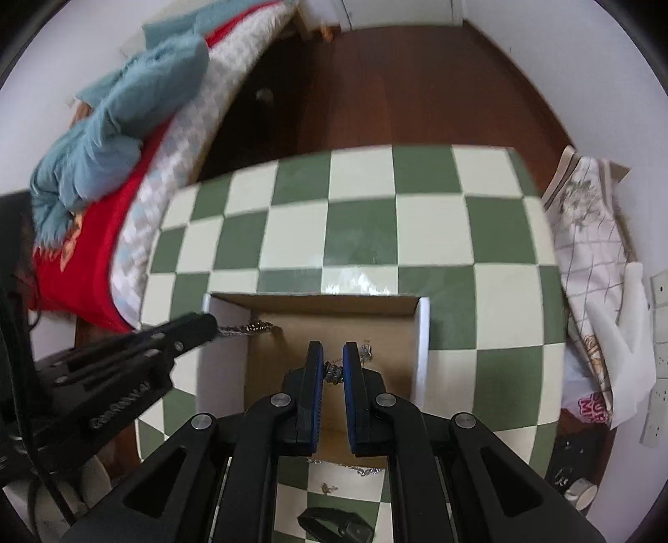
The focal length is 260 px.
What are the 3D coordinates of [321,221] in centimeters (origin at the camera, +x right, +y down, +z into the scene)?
(-1.2, -6.9, 28.1)

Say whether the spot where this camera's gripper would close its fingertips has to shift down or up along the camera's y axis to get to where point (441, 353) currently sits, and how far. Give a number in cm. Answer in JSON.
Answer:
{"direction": "down", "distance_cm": 2.7}

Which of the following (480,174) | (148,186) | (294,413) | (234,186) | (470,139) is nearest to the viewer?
(294,413)

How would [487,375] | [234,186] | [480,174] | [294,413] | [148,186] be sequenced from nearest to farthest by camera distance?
1. [294,413]
2. [487,375]
3. [480,174]
4. [234,186]
5. [148,186]

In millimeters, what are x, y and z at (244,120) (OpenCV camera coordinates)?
(-464, -861, 1101)

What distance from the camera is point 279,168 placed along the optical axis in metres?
0.321

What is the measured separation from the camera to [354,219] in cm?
27.0

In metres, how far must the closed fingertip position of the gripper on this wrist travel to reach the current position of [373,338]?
0.110

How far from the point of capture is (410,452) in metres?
0.051

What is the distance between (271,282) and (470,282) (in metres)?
0.206

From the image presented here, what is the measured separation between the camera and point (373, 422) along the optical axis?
0.071 metres

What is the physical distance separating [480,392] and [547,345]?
8.5 centimetres

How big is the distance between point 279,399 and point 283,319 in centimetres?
18.9

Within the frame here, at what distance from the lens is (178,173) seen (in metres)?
0.444

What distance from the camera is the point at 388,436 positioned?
0.210 ft

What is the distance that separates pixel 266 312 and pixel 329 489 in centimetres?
20.2

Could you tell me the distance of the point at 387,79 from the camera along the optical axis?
0.930 meters

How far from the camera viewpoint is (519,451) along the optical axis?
16.0 centimetres

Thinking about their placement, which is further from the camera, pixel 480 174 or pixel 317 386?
pixel 480 174

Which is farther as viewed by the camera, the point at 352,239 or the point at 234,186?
the point at 234,186

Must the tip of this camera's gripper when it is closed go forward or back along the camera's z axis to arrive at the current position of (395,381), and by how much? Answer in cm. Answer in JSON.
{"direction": "forward", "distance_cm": 8.7}

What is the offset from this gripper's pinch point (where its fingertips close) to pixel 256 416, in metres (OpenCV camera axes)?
(-0.023, 0.002, -0.063)

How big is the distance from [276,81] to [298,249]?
4.917 ft

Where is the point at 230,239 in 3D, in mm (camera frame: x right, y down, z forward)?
(-131, -57, 312)

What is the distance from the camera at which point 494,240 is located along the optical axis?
0.729ft

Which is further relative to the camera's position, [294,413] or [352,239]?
[352,239]

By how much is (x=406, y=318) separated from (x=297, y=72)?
1.607 metres
